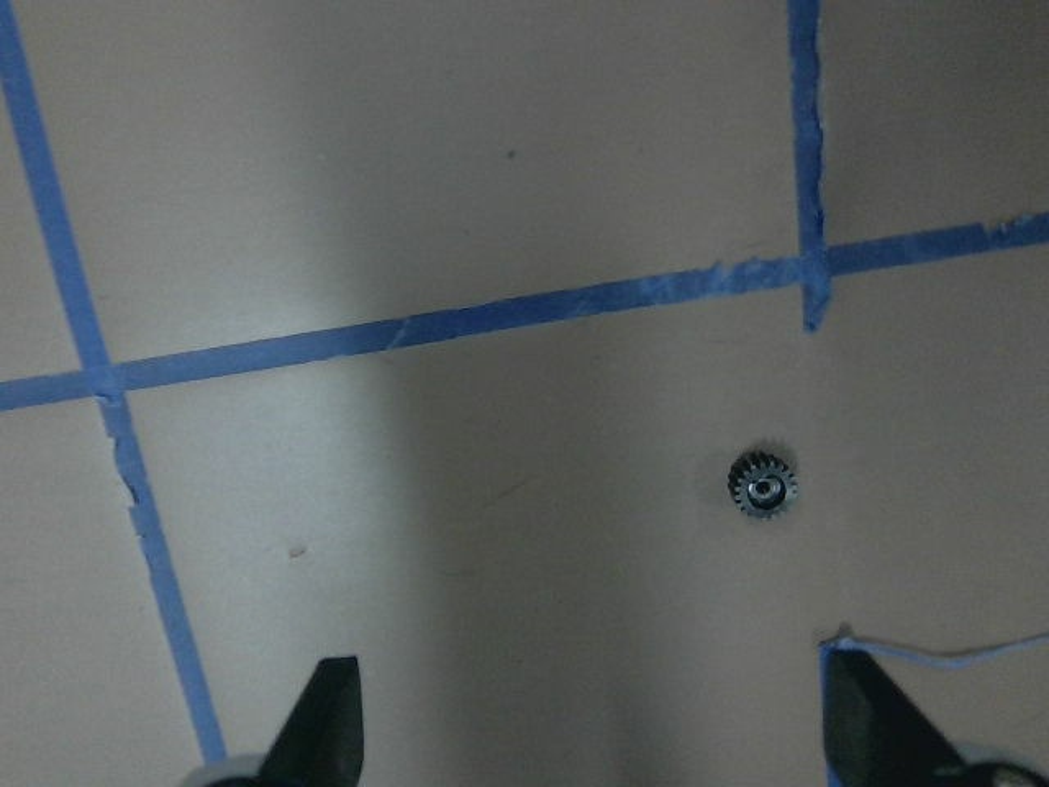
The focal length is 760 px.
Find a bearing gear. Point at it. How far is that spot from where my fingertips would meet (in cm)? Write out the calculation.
Where the fingertips would meet: at (587, 669), depth ≈ 16.0 cm
Bearing gear: at (762, 484), depth ≈ 26.6 cm
Forward = object depth - fingertip depth = 26.6 - 16.0 = 10.6 cm
Right of the fingertips ≈ 6.9 cm
Down from the fingertips ≈ -2.7 cm
Distance = sqrt(forward^2 + right^2 + down^2) = sqrt(10.6^2 + 6.9^2 + (-2.7)^2) = 12.9 cm
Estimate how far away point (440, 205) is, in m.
0.25
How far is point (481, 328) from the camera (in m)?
0.26
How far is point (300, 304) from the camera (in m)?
0.26
